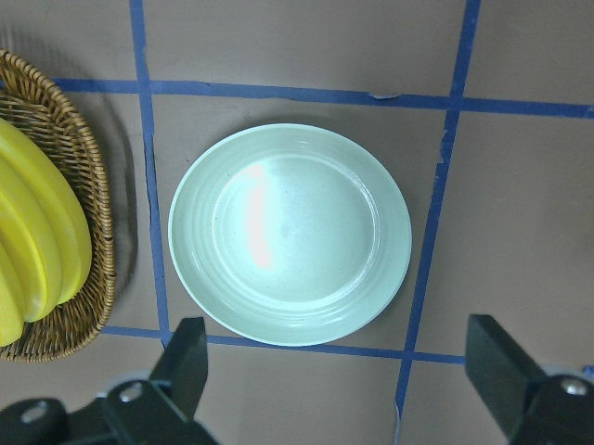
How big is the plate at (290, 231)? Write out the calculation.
Real span ≈ 19.6 cm
Edge pixels: (168, 234), (410, 234)
Apparent span = 410 - 168 = 242 px
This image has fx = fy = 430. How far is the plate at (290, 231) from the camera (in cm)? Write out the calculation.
Depth = focal length · real span / apparent span = 430 · 19.6 / 242 = 34.8 cm
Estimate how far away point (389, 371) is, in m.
0.42
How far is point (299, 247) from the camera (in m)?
0.37
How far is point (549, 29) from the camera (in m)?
0.30
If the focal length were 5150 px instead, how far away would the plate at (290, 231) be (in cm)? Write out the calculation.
Depth = focal length · real span / apparent span = 5150 · 19.6 / 242 = 417.1 cm
